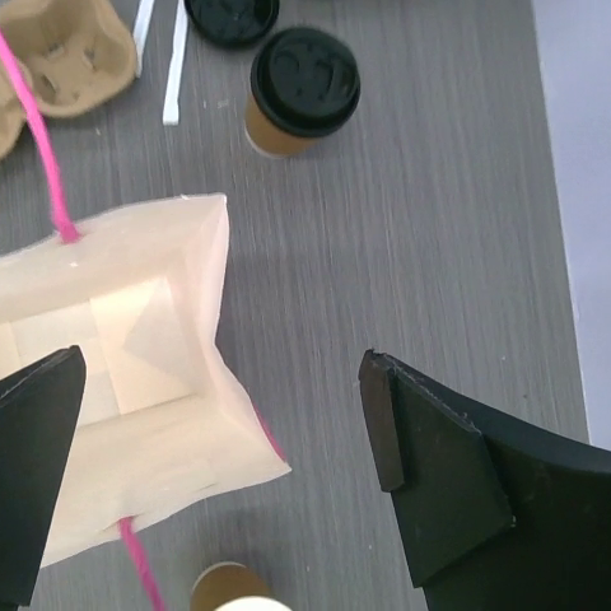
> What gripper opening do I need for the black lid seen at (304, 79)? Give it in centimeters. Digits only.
8.4
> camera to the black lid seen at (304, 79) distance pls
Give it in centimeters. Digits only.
37.7
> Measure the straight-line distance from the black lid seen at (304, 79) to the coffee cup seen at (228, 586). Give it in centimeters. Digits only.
39.3
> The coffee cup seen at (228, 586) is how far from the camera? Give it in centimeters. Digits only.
38.4
